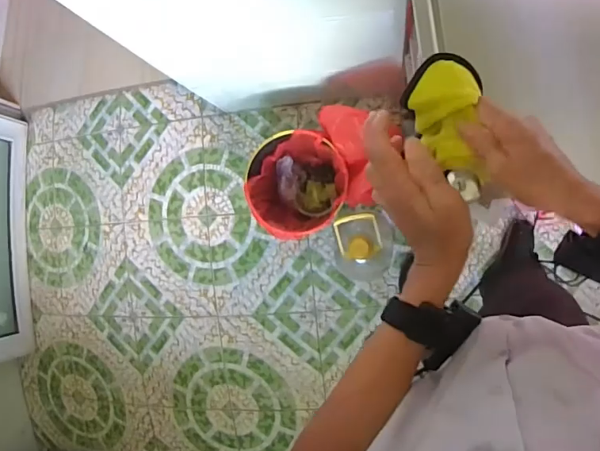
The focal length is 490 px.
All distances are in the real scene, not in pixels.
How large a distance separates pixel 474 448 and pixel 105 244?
1482 millimetres

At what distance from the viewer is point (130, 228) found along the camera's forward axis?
152.3cm

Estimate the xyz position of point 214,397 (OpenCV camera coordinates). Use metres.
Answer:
(-0.285, 0.546, 1.469)

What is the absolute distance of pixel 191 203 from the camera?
1.487 metres

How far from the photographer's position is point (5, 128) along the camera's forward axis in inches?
60.23

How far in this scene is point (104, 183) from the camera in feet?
5.062

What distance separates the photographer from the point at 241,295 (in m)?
1.460

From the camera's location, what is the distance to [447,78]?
428mm

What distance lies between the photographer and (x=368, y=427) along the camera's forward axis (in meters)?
0.370

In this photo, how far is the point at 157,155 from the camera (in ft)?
4.913

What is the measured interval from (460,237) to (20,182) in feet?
5.488

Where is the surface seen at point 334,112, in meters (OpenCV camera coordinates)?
(0.077, -0.256, 1.089)

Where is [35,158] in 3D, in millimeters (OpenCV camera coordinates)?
(-1002, -217, 1619)

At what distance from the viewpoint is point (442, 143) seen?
44.4 cm
